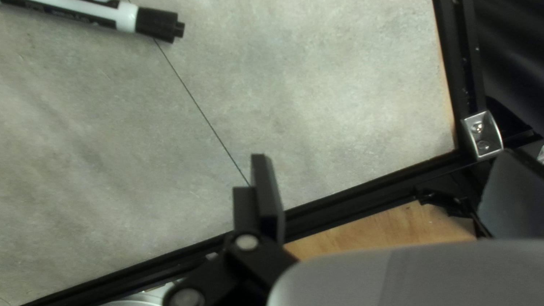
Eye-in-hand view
In camera coordinates, the white marker near (64, 2) has a depth of 7.9 inches.
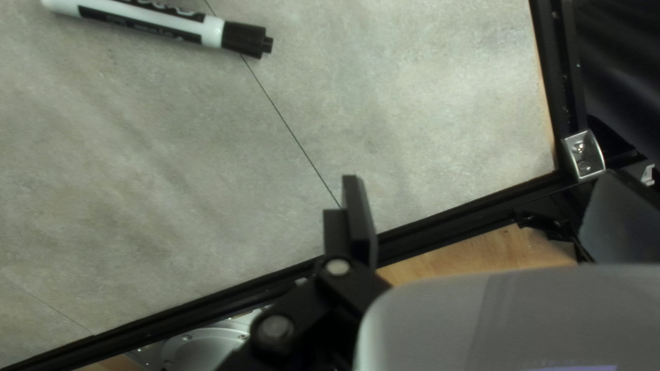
In camera coordinates, the point at (558, 174) has a depth of 11.8 inches.
